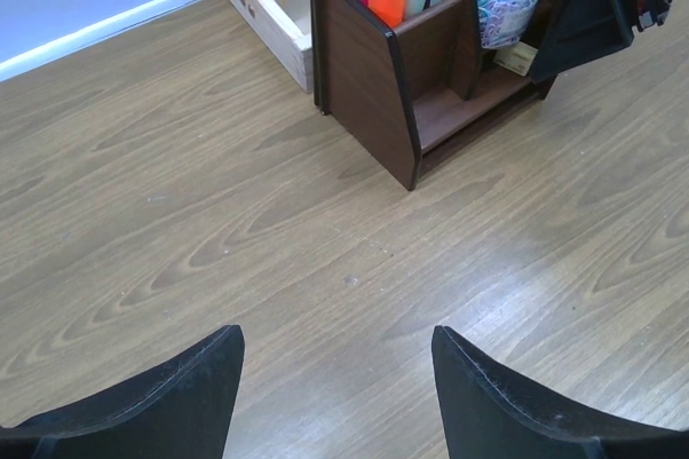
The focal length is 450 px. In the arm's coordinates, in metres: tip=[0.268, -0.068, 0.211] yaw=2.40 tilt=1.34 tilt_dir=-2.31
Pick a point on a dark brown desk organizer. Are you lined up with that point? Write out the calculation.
Dark brown desk organizer: pixel (396, 69)
Going straight down, the gripper lands at: (354, 427)
Gap right in the image ~ 0.034 m
Gap up in the image ~ 0.218 m
Image right, in the arm's axes = (cos(yaw), sin(yaw)) = (cos(2.40), sin(2.40)) = (-0.737, 0.675)
Image up, in the arm's axes = (-sin(yaw), cos(yaw)) = (-0.675, -0.737)
Move = gap right * image right + gap up * image up = 0.034 * (-0.737, 0.675) + 0.218 * (-0.675, -0.737) = (-0.172, -0.138) m
Goal = tip + move = (0.268, -0.068) + (-0.172, -0.138) = (0.096, -0.206) m
Distance to move = sqrt((-0.172)**2 + (-0.138)**2) = 0.221 m
Lined up (within 0.02 m)? 0.221 >= 0.02, so no
